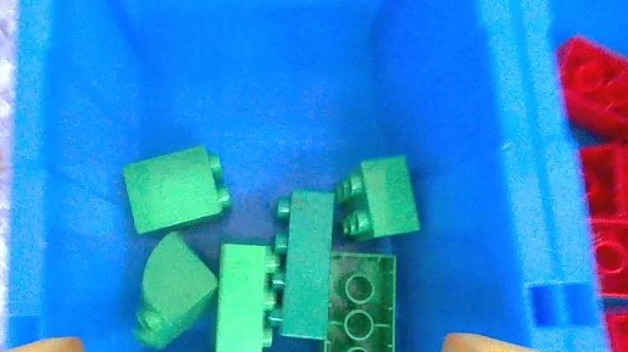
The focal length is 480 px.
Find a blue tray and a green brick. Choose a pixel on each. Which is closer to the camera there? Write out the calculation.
Blue tray: pixel (304, 33), depth ≈ 26.0 cm
Green brick: pixel (177, 189), depth ≈ 21.1 cm
Comparison: 21.1 < 26.0
Closer: green brick
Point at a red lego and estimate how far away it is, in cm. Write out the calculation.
Pixel: (599, 79)
Opposite edges: (598, 46), (598, 134)
Apparent span = 134 − 46 = 88 px
Real span ≈ 4.4 cm
Distance = focal length × real span / apparent span = 480 × 4.4 / 88 = 24.0 cm
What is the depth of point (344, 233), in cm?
22.8
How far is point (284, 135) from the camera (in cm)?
25.0
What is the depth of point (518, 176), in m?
0.137
